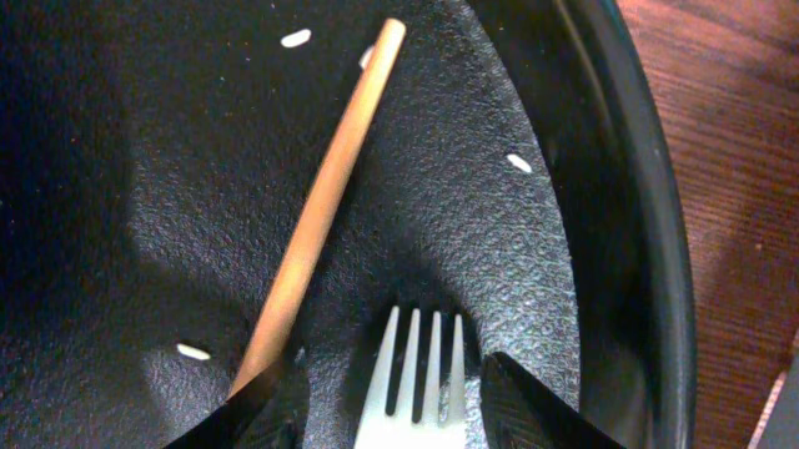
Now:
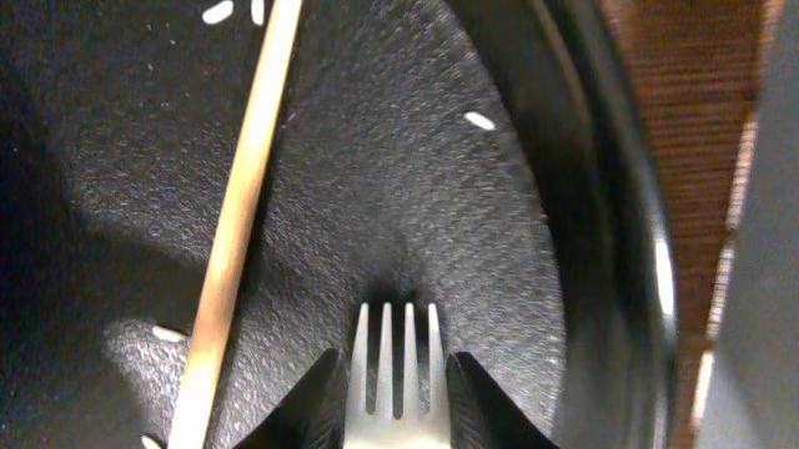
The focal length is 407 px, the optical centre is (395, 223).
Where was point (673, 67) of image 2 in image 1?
[732, 319]
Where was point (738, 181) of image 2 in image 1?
[759, 426]
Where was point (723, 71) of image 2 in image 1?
[767, 334]
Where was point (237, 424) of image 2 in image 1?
out of view
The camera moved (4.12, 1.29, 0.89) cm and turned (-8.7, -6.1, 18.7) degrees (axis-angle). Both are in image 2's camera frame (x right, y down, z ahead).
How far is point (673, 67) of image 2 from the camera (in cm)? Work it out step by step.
Same point in image 1: (732, 319)
Lens distortion: small
Corrected for the turn = (732, 319) rotated by (8.7, 6.1, -18.7) degrees = (815, 132)
Shift in x = 815 - 673 = 142 px
Pixels from centre = 815 - 395 = 420 px
Depth = (focal length × move right - pixels from centre × move ahead) / shift = (407 × 4.12 - 420 × 0.89) / 142 = (1676.84 - 373.8) / 142 = 1303.04 / 142 = 9.2 cm
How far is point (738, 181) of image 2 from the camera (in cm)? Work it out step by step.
Same point in image 1: (759, 426)
Lens distortion: small
Corrected for the turn = (759, 426) rotated by (8.7, 6.1, -18.7) degrees = (868, 233)
Shift in x = 868 - 738 = 130 px
Pixels from centre = 868 - 395 = 473 px
Depth = (focal length × move right - pixels from centre × move ahead) / shift = (407 × 4.12 - 473 × 0.89) / 130 = (1676.84 - 420.97) / 130 = 1255.87 / 130 = 9.7 cm
